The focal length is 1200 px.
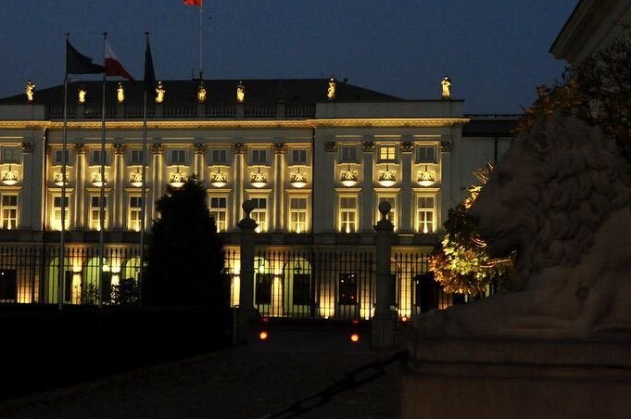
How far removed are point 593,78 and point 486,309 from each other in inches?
519

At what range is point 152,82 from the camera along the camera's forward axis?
4823 centimetres

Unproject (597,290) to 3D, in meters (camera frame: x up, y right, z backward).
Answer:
(-0.35, 1.22, -5.24)

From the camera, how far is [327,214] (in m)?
67.0

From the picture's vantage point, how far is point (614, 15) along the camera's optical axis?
108ft

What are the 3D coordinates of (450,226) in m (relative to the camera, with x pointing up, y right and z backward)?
(-0.34, 2.66, -23.77)

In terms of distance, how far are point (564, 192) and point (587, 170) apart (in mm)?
144

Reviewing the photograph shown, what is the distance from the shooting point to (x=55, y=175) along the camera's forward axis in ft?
225

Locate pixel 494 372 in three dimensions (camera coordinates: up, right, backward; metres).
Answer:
(-0.68, 0.74, -5.05)

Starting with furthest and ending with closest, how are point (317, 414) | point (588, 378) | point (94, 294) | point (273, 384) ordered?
point (94, 294) > point (273, 384) > point (317, 414) > point (588, 378)

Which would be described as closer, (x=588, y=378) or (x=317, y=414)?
(x=588, y=378)

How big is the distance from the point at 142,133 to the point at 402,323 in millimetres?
34678

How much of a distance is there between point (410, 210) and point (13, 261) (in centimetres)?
2176

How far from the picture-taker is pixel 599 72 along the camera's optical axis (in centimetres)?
1770

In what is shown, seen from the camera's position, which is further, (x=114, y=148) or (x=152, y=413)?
(x=114, y=148)

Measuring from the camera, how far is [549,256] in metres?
5.34

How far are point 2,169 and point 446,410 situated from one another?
66.6 m

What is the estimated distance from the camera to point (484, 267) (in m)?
22.0

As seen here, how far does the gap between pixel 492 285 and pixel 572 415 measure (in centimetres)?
1967

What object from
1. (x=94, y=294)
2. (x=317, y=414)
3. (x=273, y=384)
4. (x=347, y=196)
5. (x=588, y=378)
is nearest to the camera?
(x=588, y=378)

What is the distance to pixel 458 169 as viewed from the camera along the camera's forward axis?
66.7 meters

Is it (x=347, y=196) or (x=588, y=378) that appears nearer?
(x=588, y=378)

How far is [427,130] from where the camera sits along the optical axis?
219 feet
